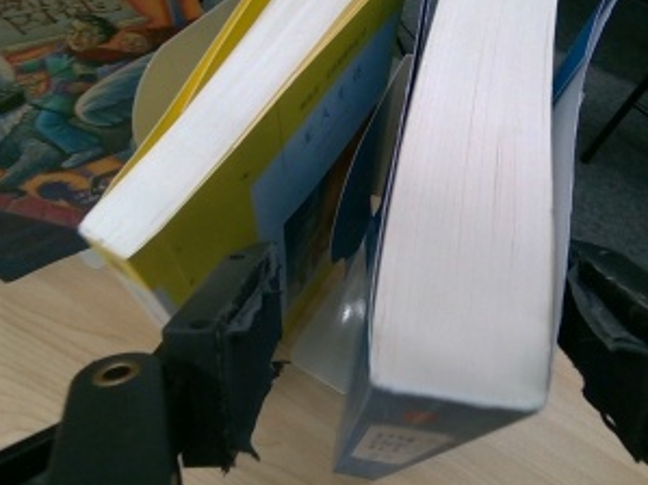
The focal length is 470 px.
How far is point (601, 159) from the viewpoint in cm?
122.2

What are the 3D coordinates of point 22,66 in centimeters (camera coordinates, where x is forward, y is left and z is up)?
(23.0, 13.7, 8.1)

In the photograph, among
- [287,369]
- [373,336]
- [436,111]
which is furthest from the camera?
[287,369]

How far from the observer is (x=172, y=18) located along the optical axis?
0.240 m

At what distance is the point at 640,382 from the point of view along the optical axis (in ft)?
0.212

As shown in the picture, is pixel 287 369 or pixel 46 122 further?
pixel 287 369

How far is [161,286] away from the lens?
0.123 meters

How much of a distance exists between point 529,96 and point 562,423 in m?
0.273

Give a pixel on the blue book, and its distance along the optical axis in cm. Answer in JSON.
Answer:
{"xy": [471, 195], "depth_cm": 8.6}

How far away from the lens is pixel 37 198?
29.6 cm

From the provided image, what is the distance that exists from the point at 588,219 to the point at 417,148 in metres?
1.230

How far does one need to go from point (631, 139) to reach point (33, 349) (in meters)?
1.471

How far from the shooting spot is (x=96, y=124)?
0.276 metres

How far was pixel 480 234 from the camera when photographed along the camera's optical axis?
0.082 metres

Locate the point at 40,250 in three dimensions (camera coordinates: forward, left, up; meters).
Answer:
(0.330, 0.185, -0.005)

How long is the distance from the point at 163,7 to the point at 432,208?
20.7cm

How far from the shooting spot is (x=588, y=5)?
1546mm

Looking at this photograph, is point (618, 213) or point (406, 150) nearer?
point (406, 150)

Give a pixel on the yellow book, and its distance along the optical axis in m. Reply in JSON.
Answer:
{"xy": [232, 150], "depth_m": 0.118}
